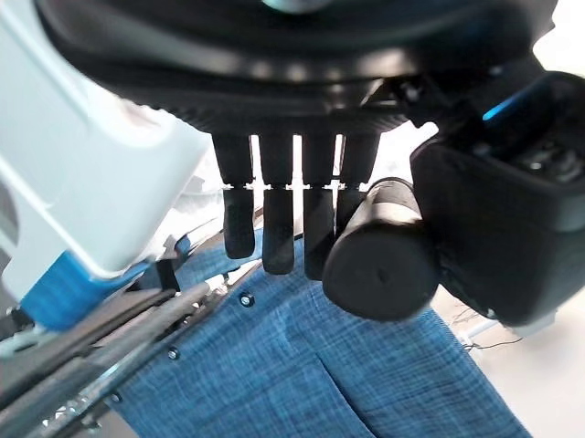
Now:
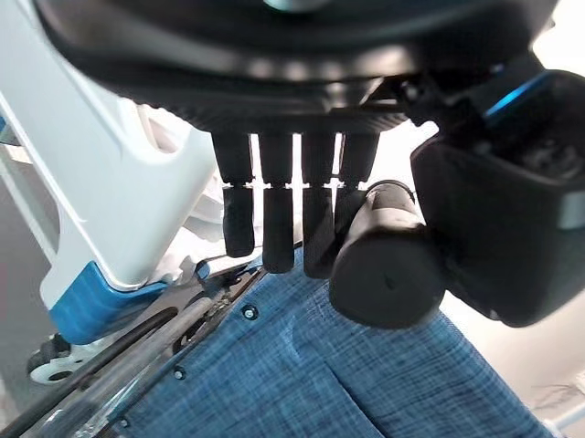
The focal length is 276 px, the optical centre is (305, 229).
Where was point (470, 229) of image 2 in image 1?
on the gripper
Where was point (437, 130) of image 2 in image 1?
on the gripper
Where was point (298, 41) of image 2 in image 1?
on the gripper
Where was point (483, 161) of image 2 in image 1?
on the gripper
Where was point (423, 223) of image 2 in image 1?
on the gripper
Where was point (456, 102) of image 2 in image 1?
on the gripper
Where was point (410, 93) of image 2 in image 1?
on the gripper
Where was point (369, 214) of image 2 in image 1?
on the gripper
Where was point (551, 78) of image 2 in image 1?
on the gripper
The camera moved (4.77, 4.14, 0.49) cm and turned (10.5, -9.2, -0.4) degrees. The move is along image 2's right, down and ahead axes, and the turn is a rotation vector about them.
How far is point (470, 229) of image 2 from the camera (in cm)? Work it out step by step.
Same point in image 1: it moves with the camera, so can't triangulate
Estimated depth: about 6.3 cm
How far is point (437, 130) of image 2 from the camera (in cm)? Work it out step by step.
Same point in image 1: it moves with the camera, so can't triangulate
Estimated depth: about 6.2 cm
